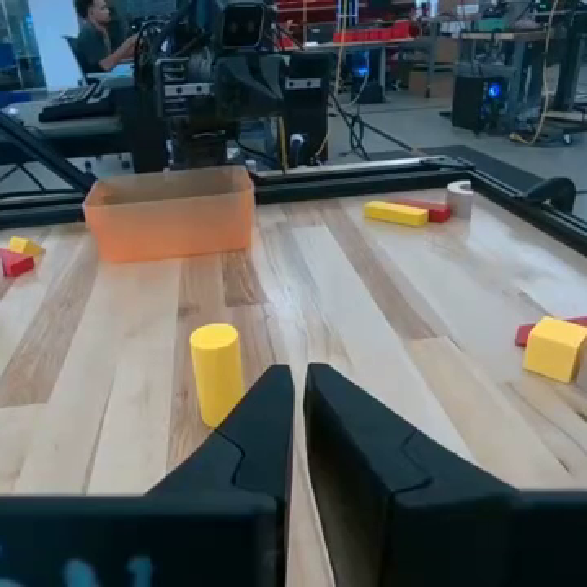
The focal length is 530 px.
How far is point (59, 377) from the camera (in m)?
0.40
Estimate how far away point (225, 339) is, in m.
0.32
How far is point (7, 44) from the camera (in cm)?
464.3
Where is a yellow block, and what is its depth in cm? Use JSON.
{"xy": [558, 339], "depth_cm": 34.7}
